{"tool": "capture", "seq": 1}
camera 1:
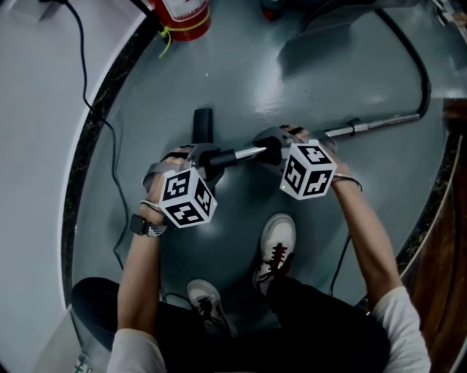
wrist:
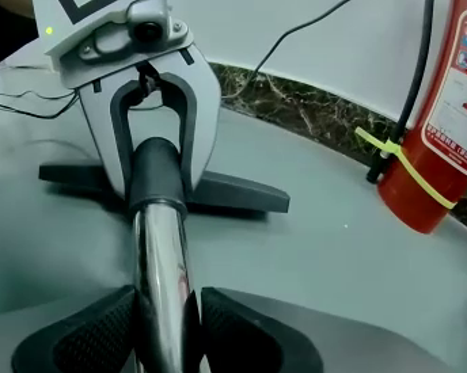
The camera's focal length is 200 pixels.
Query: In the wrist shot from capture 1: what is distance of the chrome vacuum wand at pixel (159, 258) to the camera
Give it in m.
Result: 0.101 m
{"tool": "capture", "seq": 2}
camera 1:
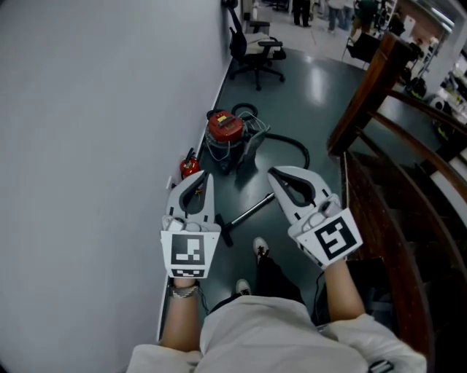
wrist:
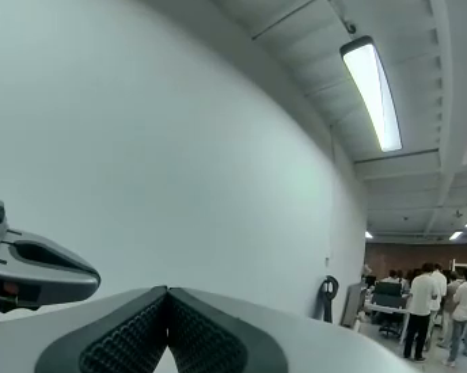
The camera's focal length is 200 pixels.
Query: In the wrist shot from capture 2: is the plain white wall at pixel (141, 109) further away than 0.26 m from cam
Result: yes
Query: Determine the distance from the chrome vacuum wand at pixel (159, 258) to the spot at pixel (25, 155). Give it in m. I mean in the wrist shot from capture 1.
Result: 0.336 m
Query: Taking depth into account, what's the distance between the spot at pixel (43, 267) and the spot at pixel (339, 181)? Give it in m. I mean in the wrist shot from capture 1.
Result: 0.430 m
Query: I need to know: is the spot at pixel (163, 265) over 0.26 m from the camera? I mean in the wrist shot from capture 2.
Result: yes
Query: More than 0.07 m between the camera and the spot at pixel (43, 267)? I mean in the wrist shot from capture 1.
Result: yes
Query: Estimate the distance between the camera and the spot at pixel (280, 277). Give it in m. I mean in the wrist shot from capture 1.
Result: 0.196 m
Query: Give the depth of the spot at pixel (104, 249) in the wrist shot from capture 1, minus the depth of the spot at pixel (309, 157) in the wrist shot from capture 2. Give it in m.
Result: -1.452 m
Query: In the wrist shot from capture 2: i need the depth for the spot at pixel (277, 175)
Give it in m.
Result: 1.239 m
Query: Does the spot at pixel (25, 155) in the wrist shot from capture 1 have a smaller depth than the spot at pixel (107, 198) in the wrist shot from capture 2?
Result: yes
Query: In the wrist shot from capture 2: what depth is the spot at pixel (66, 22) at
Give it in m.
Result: 0.432 m
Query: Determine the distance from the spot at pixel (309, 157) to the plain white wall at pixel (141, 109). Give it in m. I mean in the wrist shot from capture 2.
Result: 1.327 m
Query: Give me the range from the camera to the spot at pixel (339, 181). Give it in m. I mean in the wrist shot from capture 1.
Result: 0.356 m
